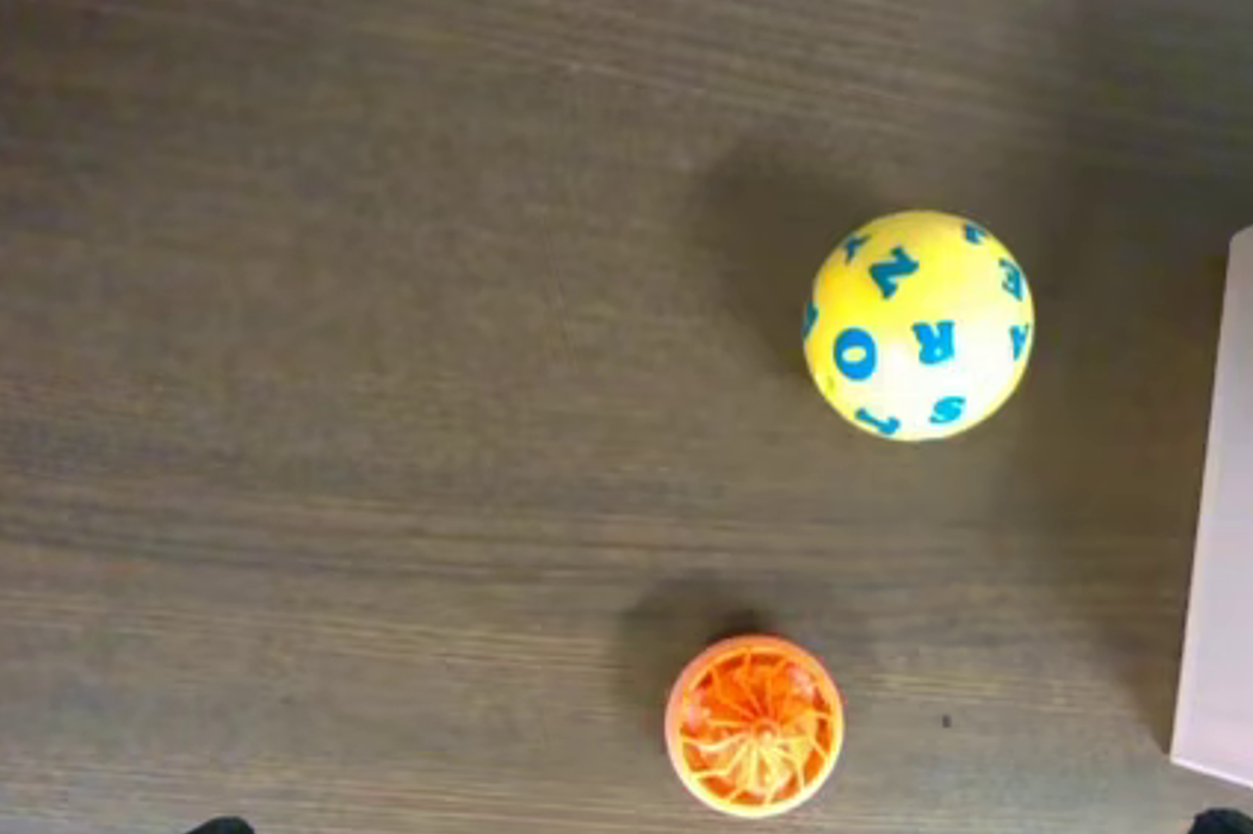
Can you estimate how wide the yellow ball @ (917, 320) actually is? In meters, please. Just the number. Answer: 0.061
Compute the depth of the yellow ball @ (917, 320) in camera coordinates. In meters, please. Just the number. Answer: 0.253
